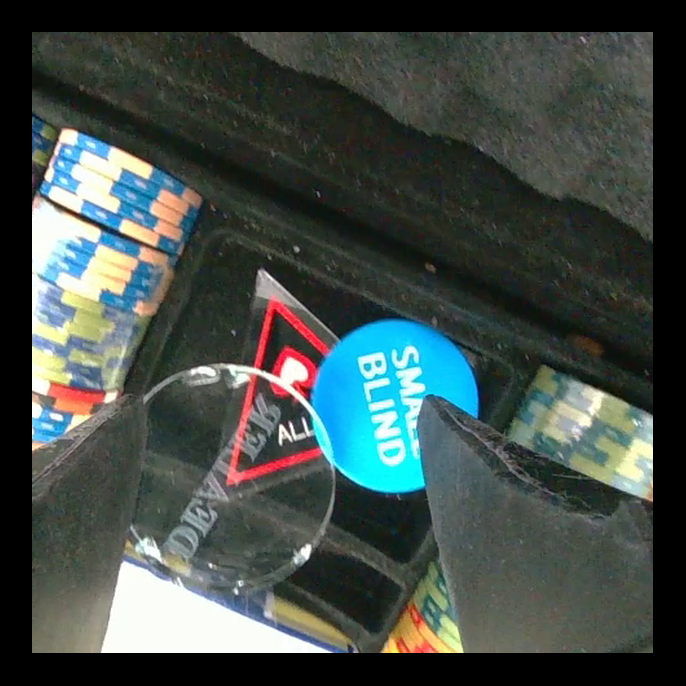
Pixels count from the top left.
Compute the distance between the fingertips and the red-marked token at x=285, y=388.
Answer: 8 millimeters.
